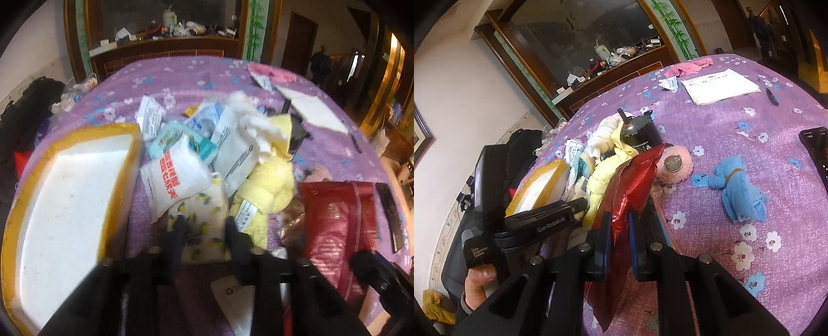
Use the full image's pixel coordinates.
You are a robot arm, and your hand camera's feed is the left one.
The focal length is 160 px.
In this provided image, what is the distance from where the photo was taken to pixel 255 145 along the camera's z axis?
0.429 ft

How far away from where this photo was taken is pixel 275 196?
132 millimetres

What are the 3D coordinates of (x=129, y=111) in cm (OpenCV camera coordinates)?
(-13.7, -12.3, 25.0)

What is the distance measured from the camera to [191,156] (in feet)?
0.499

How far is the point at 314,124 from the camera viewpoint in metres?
0.273

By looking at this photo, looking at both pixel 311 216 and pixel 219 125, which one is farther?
pixel 219 125

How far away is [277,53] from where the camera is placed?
290.7 cm

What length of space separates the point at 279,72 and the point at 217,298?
676mm

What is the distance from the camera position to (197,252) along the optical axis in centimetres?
11.3

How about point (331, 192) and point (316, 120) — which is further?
point (316, 120)

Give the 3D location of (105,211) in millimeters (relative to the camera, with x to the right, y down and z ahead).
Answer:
(-109, 37, 149)

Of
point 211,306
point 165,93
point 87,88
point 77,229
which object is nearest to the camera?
point 211,306

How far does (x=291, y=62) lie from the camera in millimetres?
2973

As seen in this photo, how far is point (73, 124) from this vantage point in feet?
0.712

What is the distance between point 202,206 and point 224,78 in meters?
0.405

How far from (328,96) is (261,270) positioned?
732 mm

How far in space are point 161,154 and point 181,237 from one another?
113mm
